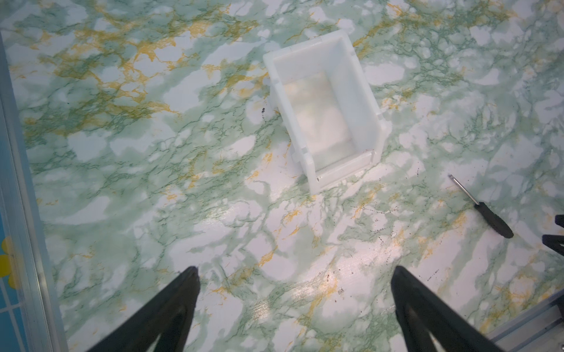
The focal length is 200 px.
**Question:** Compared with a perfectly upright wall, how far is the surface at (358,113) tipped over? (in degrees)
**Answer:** 1°.

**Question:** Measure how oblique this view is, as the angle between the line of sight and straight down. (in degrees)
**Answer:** 6°.

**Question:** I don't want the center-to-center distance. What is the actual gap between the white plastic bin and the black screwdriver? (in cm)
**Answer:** 16.7 cm.

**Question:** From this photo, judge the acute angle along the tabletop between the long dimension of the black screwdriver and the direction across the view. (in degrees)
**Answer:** 46°.

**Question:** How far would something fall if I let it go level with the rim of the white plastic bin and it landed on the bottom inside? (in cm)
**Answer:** 7.7 cm.

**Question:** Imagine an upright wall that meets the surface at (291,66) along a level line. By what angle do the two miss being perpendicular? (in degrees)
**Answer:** 90°.

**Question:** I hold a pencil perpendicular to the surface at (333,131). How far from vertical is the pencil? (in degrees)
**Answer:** 1°.

